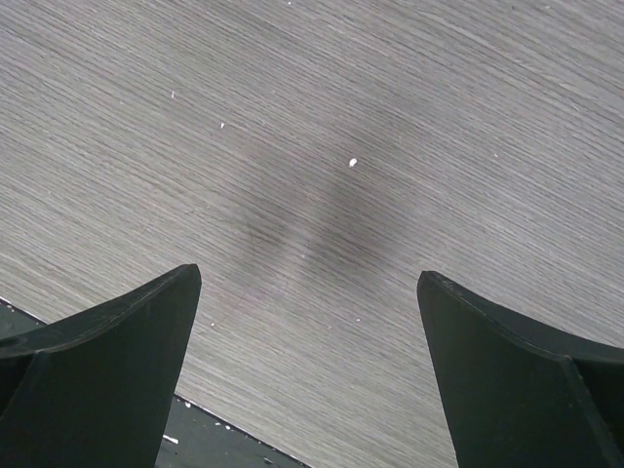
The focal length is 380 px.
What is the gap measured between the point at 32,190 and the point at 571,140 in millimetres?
327

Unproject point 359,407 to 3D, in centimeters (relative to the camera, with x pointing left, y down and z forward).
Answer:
(-3.0, 11.3, 24.7)

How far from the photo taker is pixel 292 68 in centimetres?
21.9

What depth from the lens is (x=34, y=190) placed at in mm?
241

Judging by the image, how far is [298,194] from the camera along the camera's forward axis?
0.752 ft

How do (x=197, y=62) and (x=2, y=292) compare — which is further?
(x=2, y=292)

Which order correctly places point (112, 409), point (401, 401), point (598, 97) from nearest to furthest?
point (112, 409)
point (598, 97)
point (401, 401)

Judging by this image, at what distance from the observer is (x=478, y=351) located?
96 millimetres

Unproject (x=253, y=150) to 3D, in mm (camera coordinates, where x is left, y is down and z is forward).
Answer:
(35, -49, 227)

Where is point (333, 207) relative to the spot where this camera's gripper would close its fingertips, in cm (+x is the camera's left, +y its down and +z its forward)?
(-1.5, -3.4, 7.9)

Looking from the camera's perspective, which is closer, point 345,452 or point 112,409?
point 112,409

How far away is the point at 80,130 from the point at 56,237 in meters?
0.071

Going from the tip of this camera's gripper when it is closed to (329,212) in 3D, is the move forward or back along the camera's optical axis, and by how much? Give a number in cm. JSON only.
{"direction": "forward", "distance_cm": 8.0}

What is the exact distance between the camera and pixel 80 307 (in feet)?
0.820

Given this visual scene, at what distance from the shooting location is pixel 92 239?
24.3 centimetres

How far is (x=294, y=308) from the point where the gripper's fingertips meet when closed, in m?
0.096

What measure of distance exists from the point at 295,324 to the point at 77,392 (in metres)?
0.173

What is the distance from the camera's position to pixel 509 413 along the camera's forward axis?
0.081 m

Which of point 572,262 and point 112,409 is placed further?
point 572,262

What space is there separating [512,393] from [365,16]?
204mm

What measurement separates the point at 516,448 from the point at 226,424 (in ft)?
0.721

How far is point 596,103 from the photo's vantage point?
20.9cm

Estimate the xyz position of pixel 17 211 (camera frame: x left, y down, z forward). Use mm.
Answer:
(191, -14, 243)

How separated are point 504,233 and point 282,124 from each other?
5.74 inches

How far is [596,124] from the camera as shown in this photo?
21.1cm

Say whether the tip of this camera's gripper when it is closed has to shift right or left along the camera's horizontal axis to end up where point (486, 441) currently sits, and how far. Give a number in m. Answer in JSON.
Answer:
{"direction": "right", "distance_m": 0.045}

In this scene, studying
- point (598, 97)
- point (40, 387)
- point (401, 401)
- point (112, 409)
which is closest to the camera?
point (40, 387)
